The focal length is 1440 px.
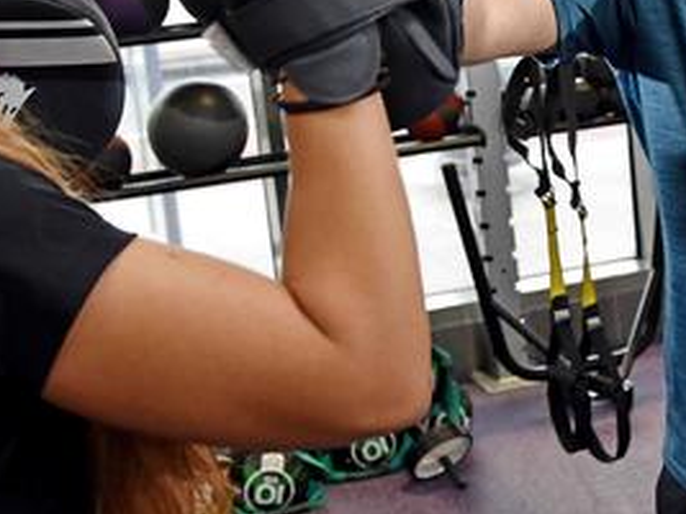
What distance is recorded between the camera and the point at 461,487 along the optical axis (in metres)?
3.89

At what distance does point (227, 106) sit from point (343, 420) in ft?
9.69

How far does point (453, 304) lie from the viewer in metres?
4.86

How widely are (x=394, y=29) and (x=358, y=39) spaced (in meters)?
0.05

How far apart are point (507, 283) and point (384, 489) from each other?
83 cm

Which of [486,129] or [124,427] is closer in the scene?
[124,427]

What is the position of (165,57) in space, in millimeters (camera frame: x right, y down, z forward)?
(-708, -795, 5721)

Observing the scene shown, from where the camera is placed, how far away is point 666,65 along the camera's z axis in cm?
172

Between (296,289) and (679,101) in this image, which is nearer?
(296,289)

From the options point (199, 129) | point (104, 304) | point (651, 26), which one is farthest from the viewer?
point (199, 129)

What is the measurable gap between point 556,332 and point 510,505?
1.31 metres

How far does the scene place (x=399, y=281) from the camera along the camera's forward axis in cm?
86

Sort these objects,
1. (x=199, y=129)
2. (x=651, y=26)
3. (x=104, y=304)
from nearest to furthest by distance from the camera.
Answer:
1. (x=104, y=304)
2. (x=651, y=26)
3. (x=199, y=129)

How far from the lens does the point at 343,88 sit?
890 millimetres

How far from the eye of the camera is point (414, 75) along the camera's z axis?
0.96 meters

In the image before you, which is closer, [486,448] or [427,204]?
[486,448]

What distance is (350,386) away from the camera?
2.79ft

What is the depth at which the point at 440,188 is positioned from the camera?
6.87 metres

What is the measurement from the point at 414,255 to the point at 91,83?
1147mm

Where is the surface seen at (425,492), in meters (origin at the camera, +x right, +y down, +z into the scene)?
(0.22, 0.63, 3.89)

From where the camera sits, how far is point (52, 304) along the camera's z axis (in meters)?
0.80

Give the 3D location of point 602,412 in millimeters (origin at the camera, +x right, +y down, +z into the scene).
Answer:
(792, 474, 4426)

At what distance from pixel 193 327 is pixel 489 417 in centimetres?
369
